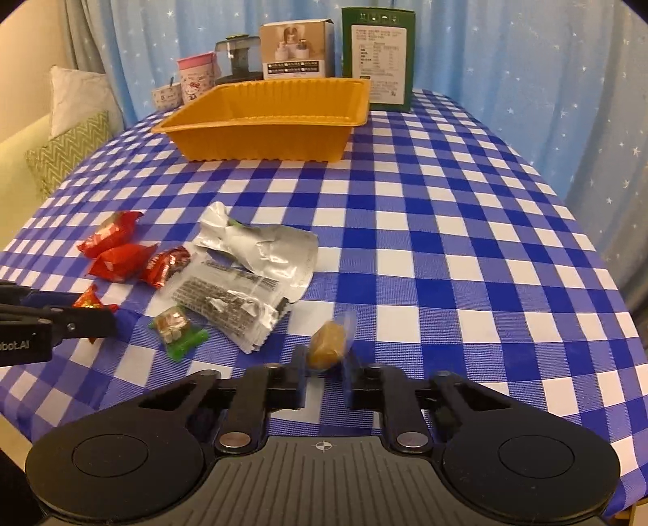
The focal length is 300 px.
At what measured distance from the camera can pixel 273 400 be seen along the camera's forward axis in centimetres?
8.5

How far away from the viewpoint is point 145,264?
0.729 ft

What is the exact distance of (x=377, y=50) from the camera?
40.5cm

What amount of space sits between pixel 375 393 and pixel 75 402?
0.20m

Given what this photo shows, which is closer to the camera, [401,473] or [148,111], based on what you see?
[401,473]

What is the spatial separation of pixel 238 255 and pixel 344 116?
13.68 inches

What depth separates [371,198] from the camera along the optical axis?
28.8 cm

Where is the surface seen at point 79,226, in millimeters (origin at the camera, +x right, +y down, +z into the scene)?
(-313, -70, 293)

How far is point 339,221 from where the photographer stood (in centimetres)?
26.5

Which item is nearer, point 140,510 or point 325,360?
point 140,510

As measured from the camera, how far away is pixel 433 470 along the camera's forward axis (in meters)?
0.05

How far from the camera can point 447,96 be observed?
636 millimetres

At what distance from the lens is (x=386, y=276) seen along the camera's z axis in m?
0.22

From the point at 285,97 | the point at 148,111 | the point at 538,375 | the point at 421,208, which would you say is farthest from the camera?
the point at 148,111

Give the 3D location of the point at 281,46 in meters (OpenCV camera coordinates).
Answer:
(-0.083, -0.473, 0.476)

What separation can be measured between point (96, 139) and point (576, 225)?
1510 mm

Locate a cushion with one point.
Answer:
[68,149]

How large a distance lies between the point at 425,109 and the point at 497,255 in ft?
1.41
